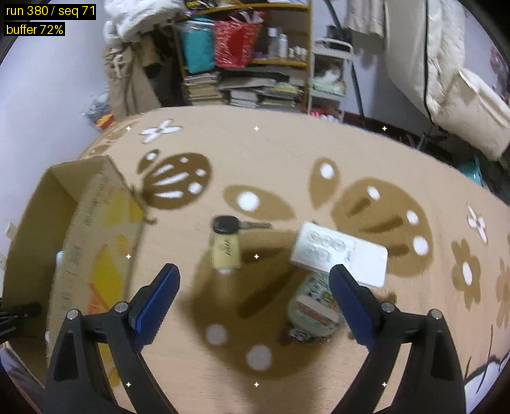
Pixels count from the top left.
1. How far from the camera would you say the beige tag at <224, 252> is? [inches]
~8.2 inches.
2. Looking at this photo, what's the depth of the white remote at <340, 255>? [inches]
~7.4 inches.
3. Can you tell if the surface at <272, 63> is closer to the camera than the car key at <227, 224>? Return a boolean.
False
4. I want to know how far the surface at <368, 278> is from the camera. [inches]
~6.7 inches.
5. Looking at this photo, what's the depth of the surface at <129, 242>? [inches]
~7.9 inches.
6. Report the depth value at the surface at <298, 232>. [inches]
~8.7 inches.
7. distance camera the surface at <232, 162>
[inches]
~11.4 inches.
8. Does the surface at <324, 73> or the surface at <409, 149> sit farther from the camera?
The surface at <324, 73>.
